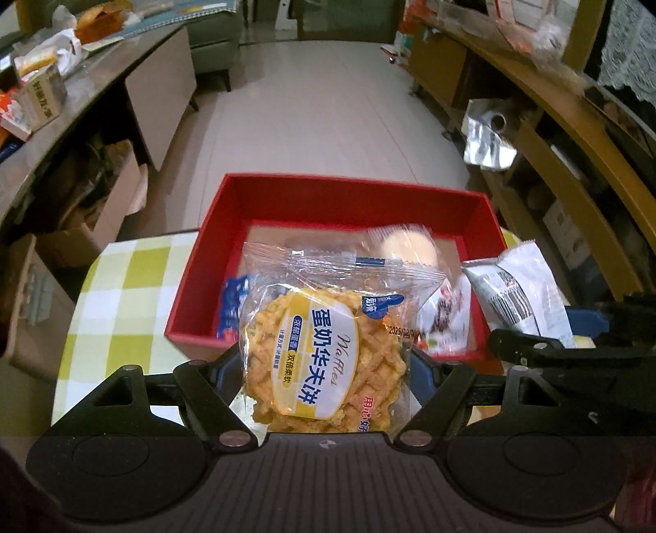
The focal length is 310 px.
farthest of the red box at <353, 193> and the white packet at <521, 291>	the red box
foreground pick, the spot at <570, 193> vs the spot at <513, 101>	the spot at <570, 193>
the spot at <562, 148> camera distance	43 cm
the spot at <313, 403> distance from viewpoint	12 cm
the spot at <554, 190> camera distance	44 cm
point-to-point distance the spot at <513, 101>–the white packet at <521, 291>	94 cm
viewer distance to the spot at <547, 205>	57 cm
the spot at <432, 130> distance from lens	99 cm
